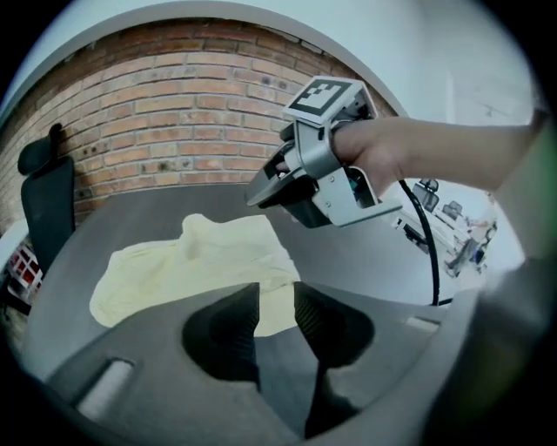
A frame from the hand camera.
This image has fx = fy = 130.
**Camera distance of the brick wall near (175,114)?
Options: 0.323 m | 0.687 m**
0.323 m

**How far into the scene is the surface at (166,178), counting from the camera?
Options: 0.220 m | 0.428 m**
0.428 m

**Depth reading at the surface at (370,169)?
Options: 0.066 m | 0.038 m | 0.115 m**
0.115 m

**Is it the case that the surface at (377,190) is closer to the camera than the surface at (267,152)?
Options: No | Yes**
Yes

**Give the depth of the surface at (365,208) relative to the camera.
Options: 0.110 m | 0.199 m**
0.110 m

